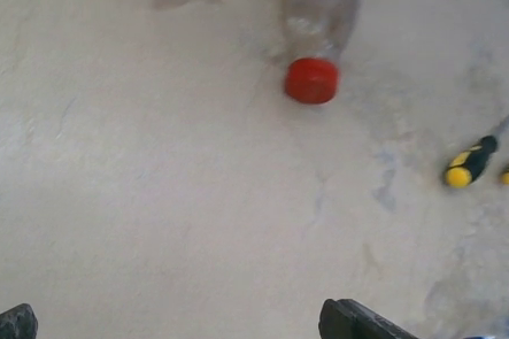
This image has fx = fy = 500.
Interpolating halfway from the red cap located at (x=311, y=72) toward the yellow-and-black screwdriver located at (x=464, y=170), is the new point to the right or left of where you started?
right
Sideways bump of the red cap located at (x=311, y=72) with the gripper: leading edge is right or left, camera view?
right
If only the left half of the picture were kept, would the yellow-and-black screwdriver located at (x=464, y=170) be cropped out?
yes
